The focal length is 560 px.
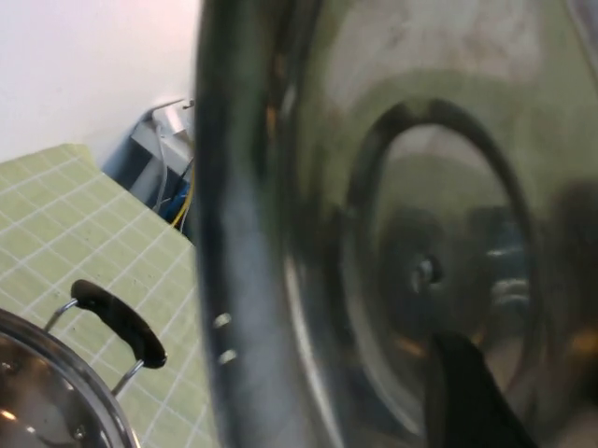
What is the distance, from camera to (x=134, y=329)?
0.59 m

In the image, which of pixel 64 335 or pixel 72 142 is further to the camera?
pixel 72 142

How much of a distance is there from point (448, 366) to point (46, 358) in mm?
346

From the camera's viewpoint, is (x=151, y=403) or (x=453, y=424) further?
(x=151, y=403)

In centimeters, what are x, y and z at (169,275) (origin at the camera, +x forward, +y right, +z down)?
(71.1, -15.9, 5.5)

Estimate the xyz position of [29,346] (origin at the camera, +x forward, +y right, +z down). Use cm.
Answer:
(37.4, -17.5, 7.5)

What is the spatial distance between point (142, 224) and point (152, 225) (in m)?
0.02

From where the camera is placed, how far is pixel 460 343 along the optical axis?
104 millimetres

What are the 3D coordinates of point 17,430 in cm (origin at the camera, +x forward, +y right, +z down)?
(39.0, -19.1, 13.7)

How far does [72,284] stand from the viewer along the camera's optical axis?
598 mm

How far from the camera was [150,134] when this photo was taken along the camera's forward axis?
1.02 metres

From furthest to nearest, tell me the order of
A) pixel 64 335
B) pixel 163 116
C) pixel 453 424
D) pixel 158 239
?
pixel 163 116, pixel 158 239, pixel 64 335, pixel 453 424

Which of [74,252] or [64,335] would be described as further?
[74,252]

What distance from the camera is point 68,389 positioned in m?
0.38

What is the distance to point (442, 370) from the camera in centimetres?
9.4

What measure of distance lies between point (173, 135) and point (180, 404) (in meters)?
0.61

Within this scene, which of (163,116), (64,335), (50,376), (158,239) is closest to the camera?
(50,376)

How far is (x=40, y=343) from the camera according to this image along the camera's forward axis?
14.86 inches

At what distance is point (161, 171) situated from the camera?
106.2 centimetres

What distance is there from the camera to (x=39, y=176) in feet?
2.31

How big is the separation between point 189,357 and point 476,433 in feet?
1.89

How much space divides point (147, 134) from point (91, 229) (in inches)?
14.63

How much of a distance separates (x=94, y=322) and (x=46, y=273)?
0.07m
